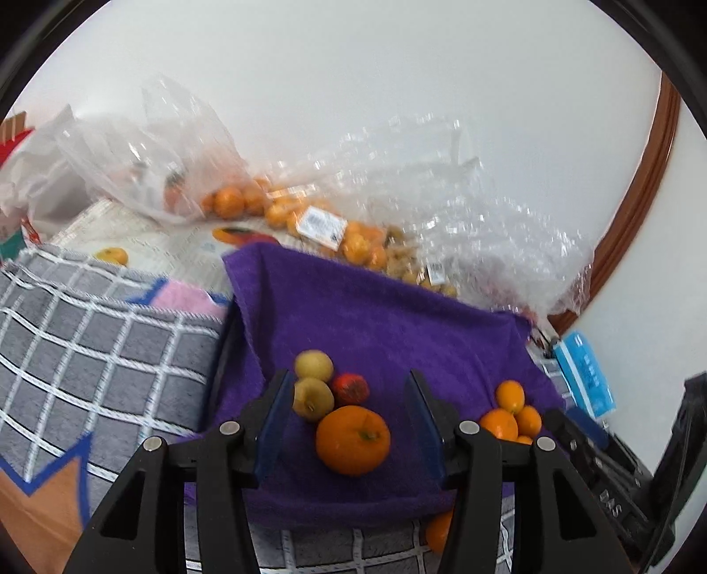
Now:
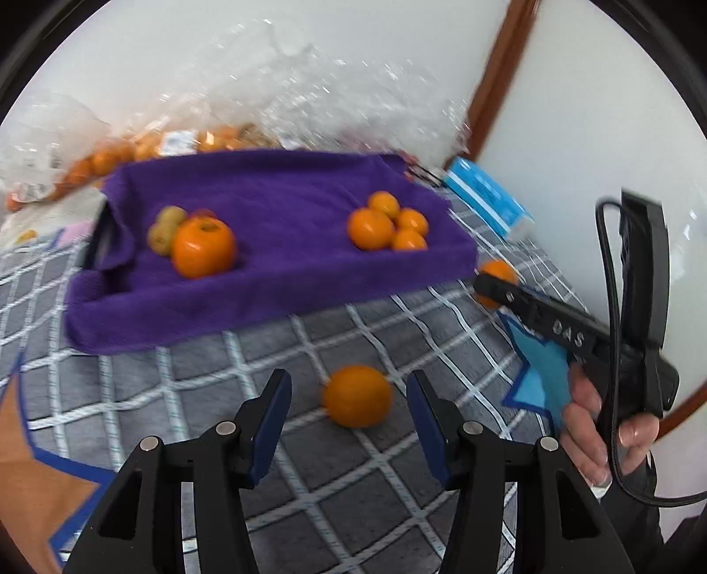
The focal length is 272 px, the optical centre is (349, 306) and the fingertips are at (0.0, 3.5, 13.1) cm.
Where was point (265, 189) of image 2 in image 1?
[407, 337]
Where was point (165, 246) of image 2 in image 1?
[308, 413]
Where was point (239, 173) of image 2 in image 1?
[383, 303]
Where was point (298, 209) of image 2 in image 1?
[437, 382]
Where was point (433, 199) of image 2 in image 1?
[552, 396]
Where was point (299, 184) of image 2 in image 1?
[439, 340]
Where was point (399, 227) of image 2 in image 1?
[520, 430]
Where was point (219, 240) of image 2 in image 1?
[377, 452]
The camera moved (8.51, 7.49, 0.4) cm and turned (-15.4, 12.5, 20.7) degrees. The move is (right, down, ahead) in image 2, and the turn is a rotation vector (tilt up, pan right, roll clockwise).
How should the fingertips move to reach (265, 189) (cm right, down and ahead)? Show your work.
In image 1: (407, 337)
Lens distortion: too large to triangulate
Estimated depth ≈ 26.3 cm
Right of the camera ≈ -9.0 cm
Down from the camera ≈ -12.7 cm
From the fingertips = (right, down, depth) - fingertips = (-9.0, -12.7, 26.3) - (0.0, 3.5, 13.1) = (-9.0, -16.2, 13.2) cm
Between the fingers? no
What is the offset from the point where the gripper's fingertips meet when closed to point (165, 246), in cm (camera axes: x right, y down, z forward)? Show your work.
In image 1: (308, 413)
Lens distortion: too large to triangulate
Estimated depth ≈ 15.5 cm
Right of the camera ≈ -12.8 cm
Down from the camera ≈ -4.2 cm
From the fingertips = (right, down, depth) - fingertips = (-12.8, -4.2, 15.5) - (0.0, 3.5, 13.1) = (-12.8, -7.7, 2.4) cm
Between the fingers? no
